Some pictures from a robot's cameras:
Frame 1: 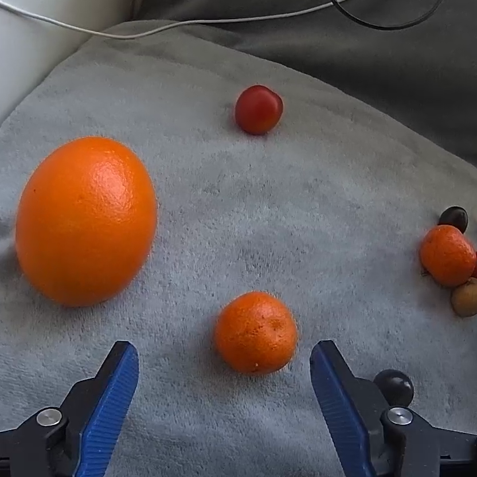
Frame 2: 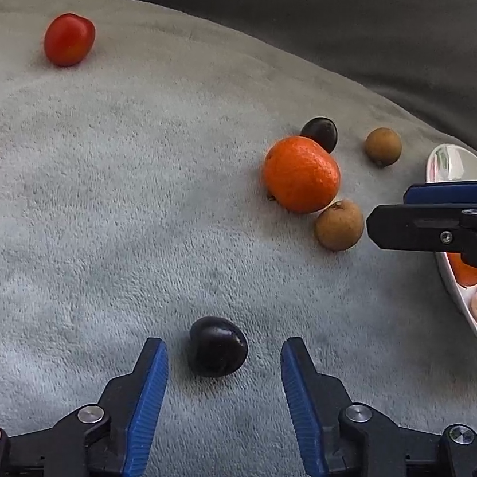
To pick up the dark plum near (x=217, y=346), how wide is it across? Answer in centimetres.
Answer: 2.3 centimeters
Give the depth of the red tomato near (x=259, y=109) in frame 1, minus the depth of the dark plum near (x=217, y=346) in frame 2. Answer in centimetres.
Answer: 8.0 centimeters
